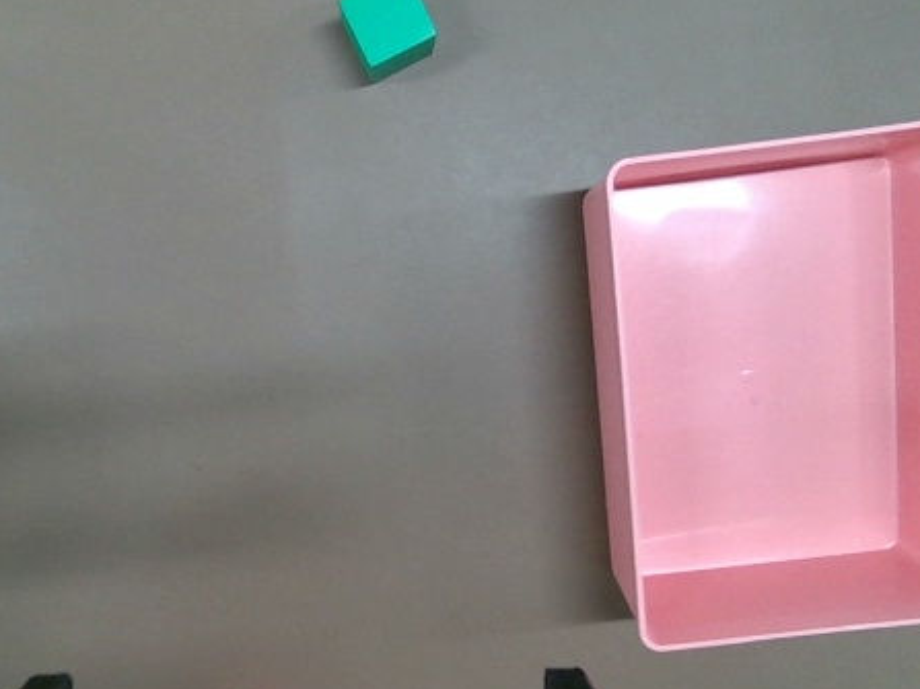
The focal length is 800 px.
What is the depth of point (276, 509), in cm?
62.8
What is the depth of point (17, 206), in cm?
59.5
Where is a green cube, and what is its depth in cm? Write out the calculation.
Position in the image: (387, 19)
Opposite edges: (353, 40), (424, 7)
Apparent size = √((424 − 353)² + (40 − 7)²) = 78 px
Real size ≈ 5.1 cm
Depth = focal length × real size / apparent size = 800 × 5.1 / 78 = 52.3 cm
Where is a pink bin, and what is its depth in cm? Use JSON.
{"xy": [803, 295], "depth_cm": 58.9}
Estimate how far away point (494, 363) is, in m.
0.60
